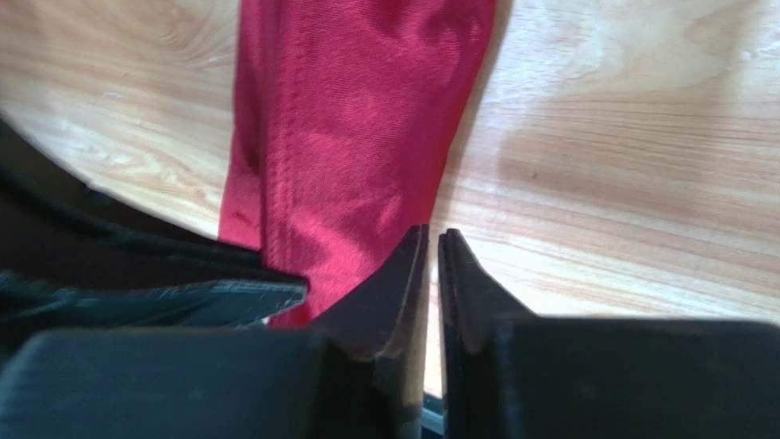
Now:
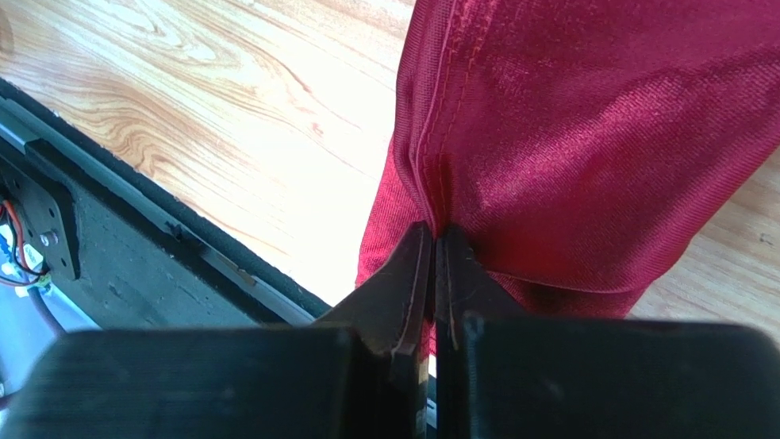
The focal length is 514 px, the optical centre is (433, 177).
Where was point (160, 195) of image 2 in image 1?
hidden
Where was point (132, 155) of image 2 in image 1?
hidden
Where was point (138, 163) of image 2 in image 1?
hidden
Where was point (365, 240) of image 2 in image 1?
hidden
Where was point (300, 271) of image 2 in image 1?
hidden
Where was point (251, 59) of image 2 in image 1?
[152, 157]
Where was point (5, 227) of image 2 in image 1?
hidden
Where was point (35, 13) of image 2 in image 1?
hidden
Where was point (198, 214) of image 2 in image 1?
hidden
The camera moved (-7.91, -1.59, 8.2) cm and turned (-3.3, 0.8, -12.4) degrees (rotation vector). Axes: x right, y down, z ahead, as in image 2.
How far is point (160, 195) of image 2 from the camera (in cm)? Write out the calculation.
Same point in image 1: hidden, so can't triangulate
Depth: about 25.7 cm
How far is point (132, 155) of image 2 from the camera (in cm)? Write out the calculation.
Same point in image 1: hidden, so can't triangulate
Depth: about 25.1 cm
